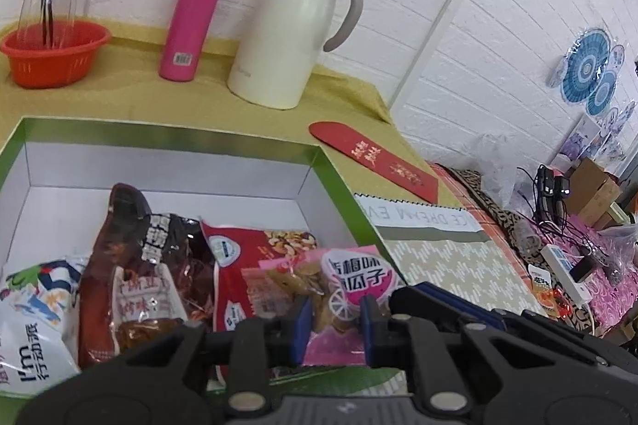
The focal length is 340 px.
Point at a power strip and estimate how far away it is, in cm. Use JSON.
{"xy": [564, 266], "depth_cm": 73.7}
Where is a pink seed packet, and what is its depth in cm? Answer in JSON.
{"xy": [348, 280], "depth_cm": 15.7}
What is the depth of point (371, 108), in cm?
68.7
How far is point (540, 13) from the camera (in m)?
0.697
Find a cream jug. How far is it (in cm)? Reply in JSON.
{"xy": [288, 32], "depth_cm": 45.2}
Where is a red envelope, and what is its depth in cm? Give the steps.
Location: (376, 160)
Edge pixels: (314, 122), (438, 193)
Span in the image = √((438 − 314)² + (193 − 122)²) = 143 px
True span ≈ 22.8 cm
Depth = focal length × true span / span in the image = 340 × 22.8 / 143 = 54.2 cm
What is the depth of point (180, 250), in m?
0.215
